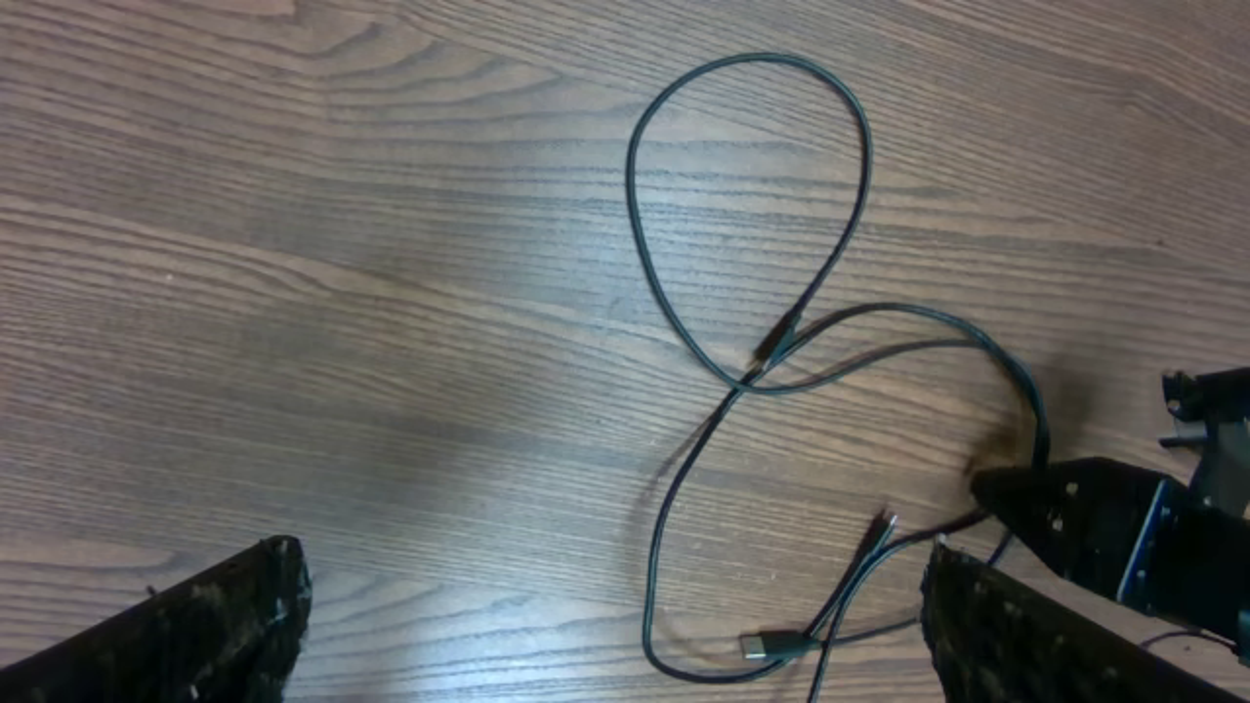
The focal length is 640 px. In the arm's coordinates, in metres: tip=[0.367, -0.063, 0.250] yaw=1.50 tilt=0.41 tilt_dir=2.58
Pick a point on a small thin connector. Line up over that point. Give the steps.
Small thin connector: at (784, 643)
Going straight down, the gripper lands at: (530, 369)
Offset right in the picture ~ 0.157 m
Offset up in the picture ~ -0.176 m
Picture right, in the arm's axes = (cos(yaw), sin(yaw)) = (cos(1.50), sin(1.50)) = (0.071, 0.997)
Picture up, in the arm's axes = (-sin(yaw), cos(yaw)) = (-0.997, 0.071)
Move = offset right * picture right + offset up * picture up = 0.157 * (0.071, 0.997) + (-0.176) * (-0.997, 0.071) = (0.187, 0.144) m
New position = tip + move = (0.367, -0.063) + (0.187, 0.144) = (0.554, 0.081) m
Length of the move = sqrt(0.187**2 + 0.144**2) = 0.236 m
Lined up already (within 0.02 m)? 0.236 >= 0.02, so no
